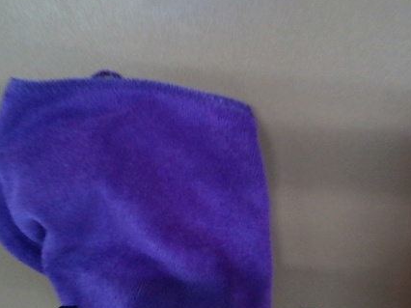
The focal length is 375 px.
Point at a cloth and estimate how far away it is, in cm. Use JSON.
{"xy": [149, 236], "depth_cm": 18.2}
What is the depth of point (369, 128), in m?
0.187
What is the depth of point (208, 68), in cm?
18.2
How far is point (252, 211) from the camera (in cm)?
19.1
